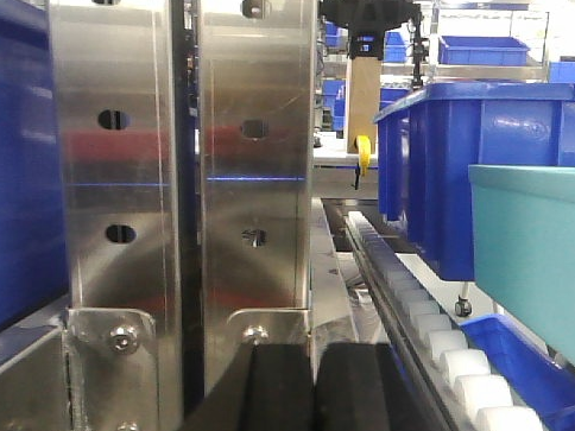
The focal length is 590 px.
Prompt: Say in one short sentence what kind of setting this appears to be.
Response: It looks like an indoor workshop or warehouse area with plastic storage bins.

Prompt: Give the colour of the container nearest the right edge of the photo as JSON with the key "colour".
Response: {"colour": "teal"}

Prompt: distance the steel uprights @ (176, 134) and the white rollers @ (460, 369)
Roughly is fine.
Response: 9 in.

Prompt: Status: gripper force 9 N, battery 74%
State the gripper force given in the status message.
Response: The gripper force is 9 N.

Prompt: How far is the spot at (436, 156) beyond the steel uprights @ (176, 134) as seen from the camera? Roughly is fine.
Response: 11 in.

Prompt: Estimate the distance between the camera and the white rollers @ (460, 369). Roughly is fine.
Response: 13 in.

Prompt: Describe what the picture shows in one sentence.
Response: Two shiny metal plates with holes stand on the left, beside a row of white rollers and several blue and teal plastic containers on the right.

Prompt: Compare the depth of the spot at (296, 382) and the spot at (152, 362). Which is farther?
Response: The spot at (152, 362).

